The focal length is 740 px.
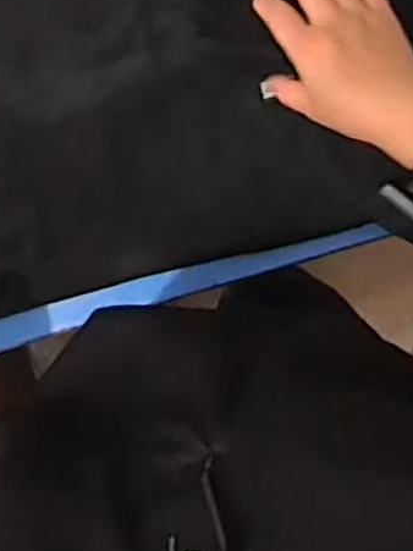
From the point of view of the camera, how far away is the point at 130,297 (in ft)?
1.94

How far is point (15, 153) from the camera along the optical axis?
1.854 feet

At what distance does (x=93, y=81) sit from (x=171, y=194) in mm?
109

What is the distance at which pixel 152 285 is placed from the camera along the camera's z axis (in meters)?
0.59

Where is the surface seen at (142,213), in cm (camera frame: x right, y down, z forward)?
(-5.1, -5.0, 58.8)

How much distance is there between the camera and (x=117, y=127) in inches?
22.53

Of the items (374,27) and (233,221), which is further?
(233,221)

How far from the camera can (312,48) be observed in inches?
18.90

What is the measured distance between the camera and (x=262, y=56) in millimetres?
554

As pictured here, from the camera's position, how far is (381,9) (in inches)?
19.36

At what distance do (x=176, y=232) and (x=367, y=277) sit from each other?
2.829 ft

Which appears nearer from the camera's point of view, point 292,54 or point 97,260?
point 292,54

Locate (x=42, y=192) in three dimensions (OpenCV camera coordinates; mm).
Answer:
(-129, -65, 574)

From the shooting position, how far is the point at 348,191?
0.56 metres

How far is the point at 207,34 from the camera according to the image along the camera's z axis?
553mm

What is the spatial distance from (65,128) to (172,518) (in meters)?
0.39

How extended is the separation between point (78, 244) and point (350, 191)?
0.690 feet

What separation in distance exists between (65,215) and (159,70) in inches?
5.37

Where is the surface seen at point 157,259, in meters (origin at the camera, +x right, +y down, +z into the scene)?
(-0.040, -0.013, 0.594)

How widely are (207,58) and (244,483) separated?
15.45 inches
